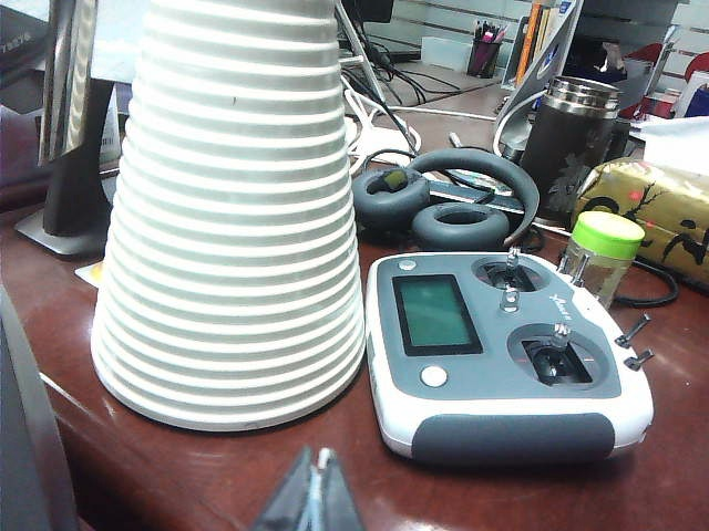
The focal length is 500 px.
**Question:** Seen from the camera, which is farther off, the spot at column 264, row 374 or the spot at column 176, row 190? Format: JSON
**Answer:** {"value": "spot at column 264, row 374"}

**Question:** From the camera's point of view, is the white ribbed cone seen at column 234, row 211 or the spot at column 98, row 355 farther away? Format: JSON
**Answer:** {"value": "spot at column 98, row 355"}

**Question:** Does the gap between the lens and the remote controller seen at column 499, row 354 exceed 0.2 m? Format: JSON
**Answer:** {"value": true}

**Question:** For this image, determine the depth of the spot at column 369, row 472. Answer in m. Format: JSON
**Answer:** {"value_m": 0.262}

